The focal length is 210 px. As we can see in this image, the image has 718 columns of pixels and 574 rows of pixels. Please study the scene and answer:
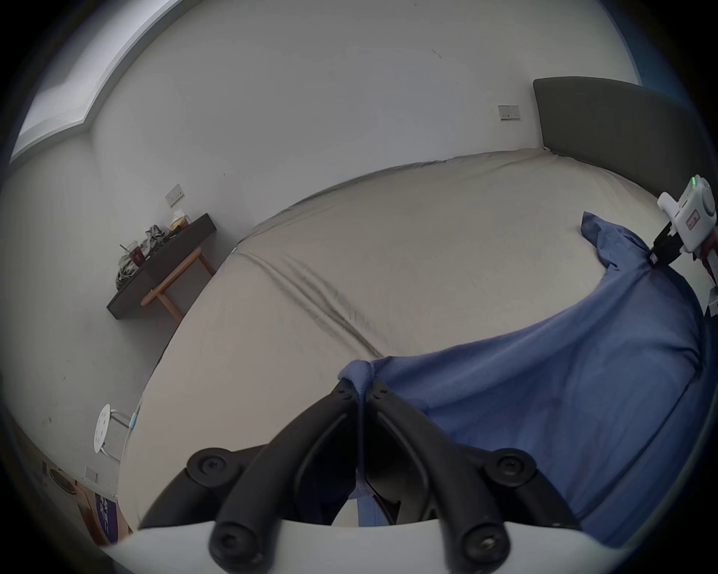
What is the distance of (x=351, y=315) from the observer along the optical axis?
326 mm

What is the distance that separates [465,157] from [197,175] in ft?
5.275

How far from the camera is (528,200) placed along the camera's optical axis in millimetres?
416

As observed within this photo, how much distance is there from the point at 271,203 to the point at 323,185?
338 millimetres

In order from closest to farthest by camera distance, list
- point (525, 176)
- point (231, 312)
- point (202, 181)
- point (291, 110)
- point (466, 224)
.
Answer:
point (466, 224) → point (231, 312) → point (525, 176) → point (291, 110) → point (202, 181)

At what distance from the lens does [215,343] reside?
401 millimetres

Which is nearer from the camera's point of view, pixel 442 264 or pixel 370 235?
pixel 442 264

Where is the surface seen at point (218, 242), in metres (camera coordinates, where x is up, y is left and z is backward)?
(0.318, 0.987, -1.260)

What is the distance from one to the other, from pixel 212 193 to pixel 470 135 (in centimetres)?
160.3

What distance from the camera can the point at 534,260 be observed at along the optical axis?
0.895ft

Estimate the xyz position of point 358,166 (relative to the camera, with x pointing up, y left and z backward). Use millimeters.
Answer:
(667, 8, -1050)

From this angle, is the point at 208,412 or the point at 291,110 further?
the point at 291,110

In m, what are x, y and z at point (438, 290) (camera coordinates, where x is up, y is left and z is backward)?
(-0.004, -0.117, -0.303)

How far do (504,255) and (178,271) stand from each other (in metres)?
1.125

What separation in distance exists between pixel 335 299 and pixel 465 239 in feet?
0.896

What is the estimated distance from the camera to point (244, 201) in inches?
43.90

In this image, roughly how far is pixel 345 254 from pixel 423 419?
437mm

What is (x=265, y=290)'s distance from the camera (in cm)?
49.0

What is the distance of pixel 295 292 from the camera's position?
1.420ft

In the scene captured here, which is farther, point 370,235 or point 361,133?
point 361,133

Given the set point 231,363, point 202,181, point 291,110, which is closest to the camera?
point 231,363

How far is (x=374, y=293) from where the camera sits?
1.137ft

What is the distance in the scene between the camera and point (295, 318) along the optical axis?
36.9cm
